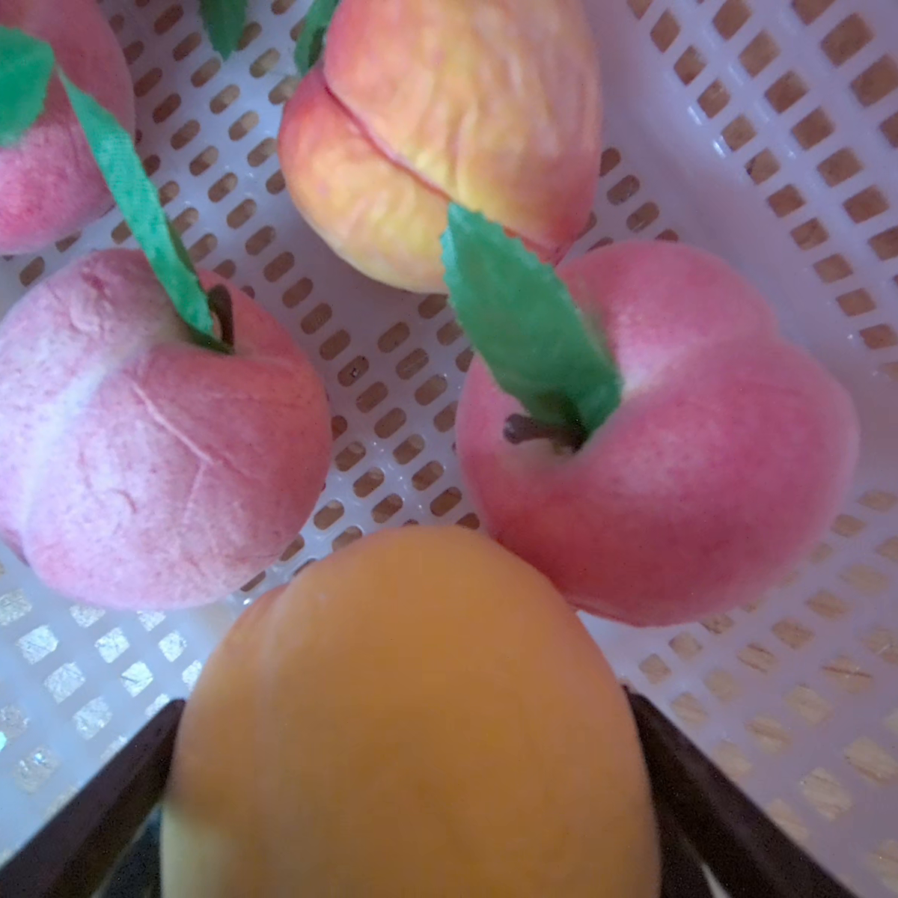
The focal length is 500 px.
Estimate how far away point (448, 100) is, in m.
0.090
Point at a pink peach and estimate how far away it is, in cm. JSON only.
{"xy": [145, 450], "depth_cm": 9.0}
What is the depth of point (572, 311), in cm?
7.9
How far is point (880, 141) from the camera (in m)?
0.111
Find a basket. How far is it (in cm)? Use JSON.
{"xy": [893, 151], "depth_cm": 11.0}
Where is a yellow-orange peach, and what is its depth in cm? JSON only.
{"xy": [444, 107], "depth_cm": 9.0}
